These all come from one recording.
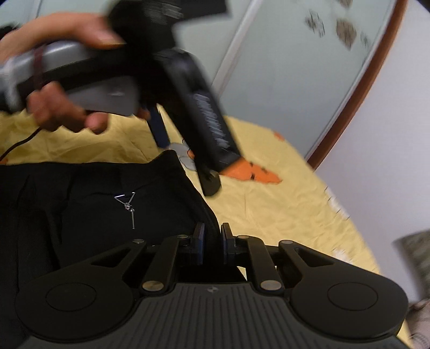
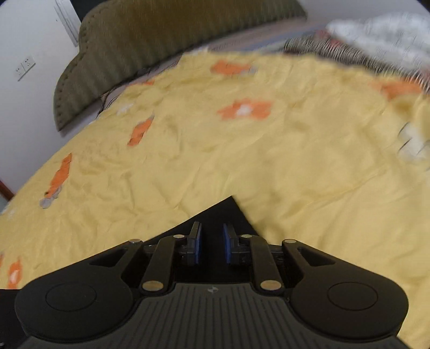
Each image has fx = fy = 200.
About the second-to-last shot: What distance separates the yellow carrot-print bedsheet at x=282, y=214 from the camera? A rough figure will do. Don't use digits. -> thirty-one centimetres
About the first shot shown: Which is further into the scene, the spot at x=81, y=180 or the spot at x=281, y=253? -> the spot at x=81, y=180
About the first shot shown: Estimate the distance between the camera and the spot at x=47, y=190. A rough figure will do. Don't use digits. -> fifteen centimetres
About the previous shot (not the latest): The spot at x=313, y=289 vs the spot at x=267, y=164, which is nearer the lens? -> the spot at x=313, y=289
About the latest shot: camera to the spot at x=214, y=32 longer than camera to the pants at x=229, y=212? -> yes
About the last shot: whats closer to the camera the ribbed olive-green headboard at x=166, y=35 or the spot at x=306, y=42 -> the spot at x=306, y=42
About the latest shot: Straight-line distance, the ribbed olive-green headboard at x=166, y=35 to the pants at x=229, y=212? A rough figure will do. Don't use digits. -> one hundred thirty centimetres
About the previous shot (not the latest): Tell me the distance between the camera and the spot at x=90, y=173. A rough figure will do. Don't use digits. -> nineteen centimetres
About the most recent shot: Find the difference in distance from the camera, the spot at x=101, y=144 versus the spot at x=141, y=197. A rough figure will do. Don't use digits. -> seventeen centimetres
